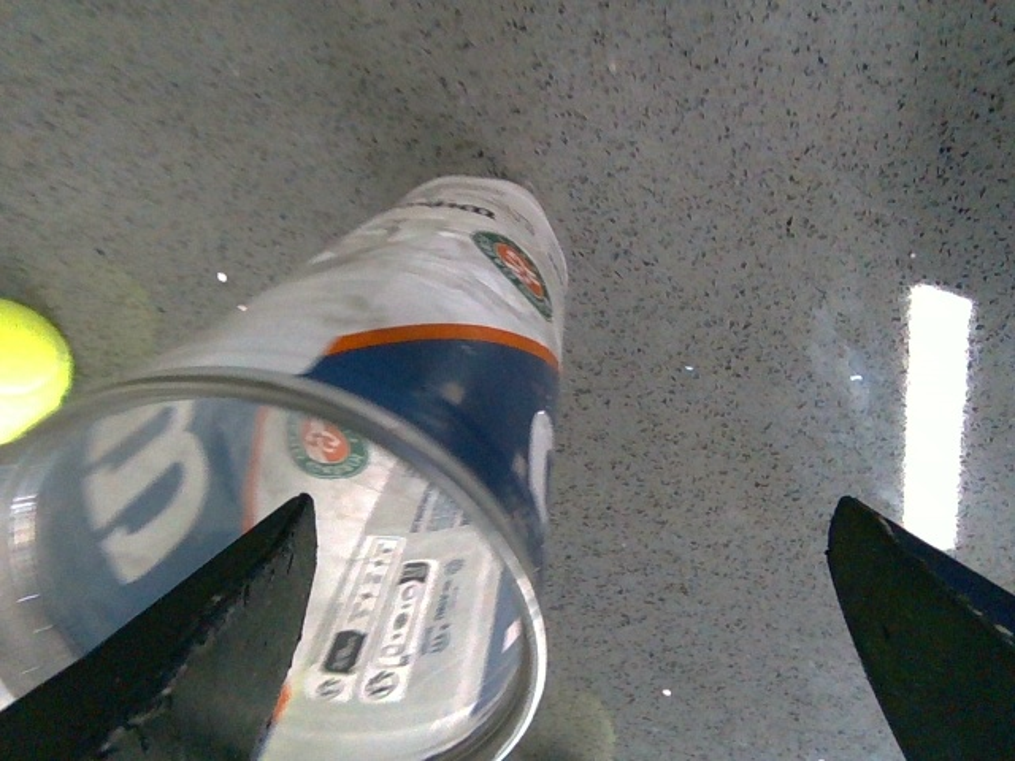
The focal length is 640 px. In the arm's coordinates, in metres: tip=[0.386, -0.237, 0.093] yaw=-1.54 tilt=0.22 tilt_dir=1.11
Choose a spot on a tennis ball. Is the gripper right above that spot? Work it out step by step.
Tennis ball: pixel (37, 365)
Going straight down, the gripper lands at: (610, 270)
Offset right in the image: about -0.241 m
Offset up in the image: about -0.047 m
Image right, in the arm's axes = (cos(yaw), sin(yaw)) = (cos(-1.54), sin(-1.54)) = (0.031, -1.000)
Image up, in the arm's axes = (-sin(yaw), cos(yaw)) = (1.000, 0.031)
Move = offset right * image right + offset up * image up = -0.241 * (0.031, -1.000) + (-0.047) * (1.000, 0.031) = (-0.054, 0.240) m
Target = tip + move = (0.386, -0.237) + (-0.054, 0.240) = (0.332, 0.003) m
Distance to move = sqrt((-0.054)^2 + 0.240^2) = 0.246 m
Lined up (within 0.02 m)? 0.246 >= 0.02, so no
